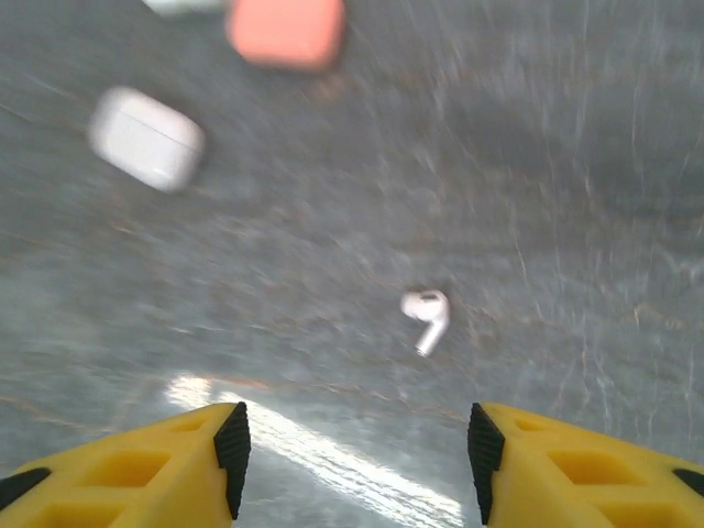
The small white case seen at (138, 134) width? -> It's about 0.043 m across.
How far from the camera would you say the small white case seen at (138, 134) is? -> Approximately 0.238 m.
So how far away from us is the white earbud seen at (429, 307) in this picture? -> Roughly 0.208 m from the viewpoint.
